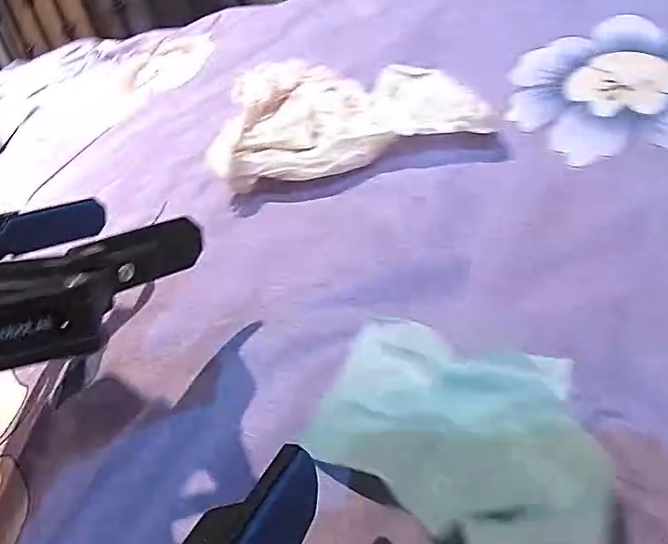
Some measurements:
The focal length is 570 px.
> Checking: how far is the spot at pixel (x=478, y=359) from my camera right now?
About 0.189 meters
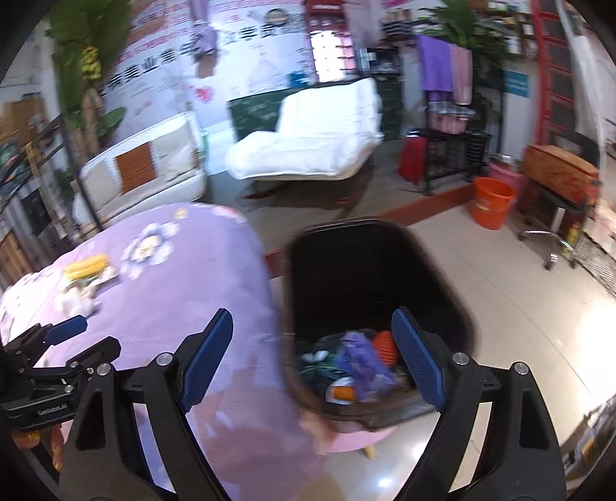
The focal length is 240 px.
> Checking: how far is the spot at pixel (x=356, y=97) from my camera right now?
About 1.474 meters
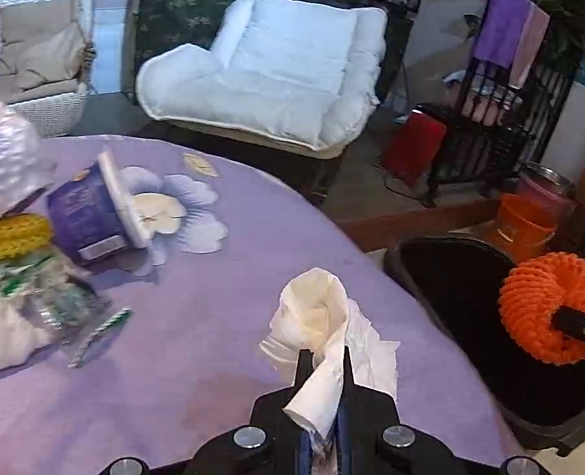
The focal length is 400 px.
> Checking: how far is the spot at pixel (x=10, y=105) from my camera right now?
About 0.990 meters
